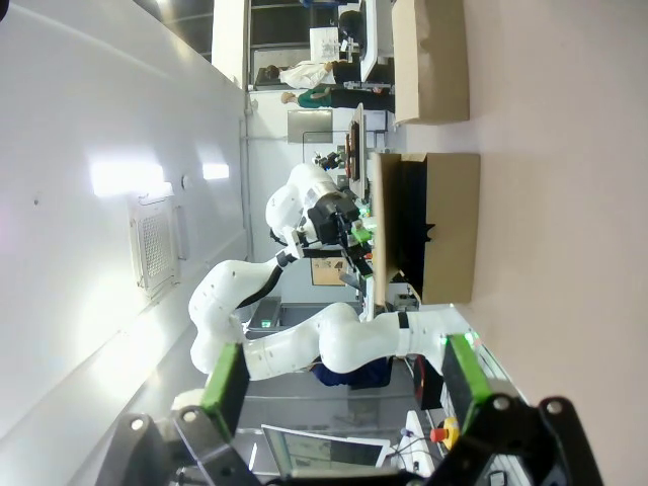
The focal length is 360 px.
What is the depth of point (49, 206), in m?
1.62
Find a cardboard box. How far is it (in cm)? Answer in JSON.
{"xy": [435, 196], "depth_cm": 52.2}
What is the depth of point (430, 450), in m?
0.88
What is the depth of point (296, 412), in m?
4.05
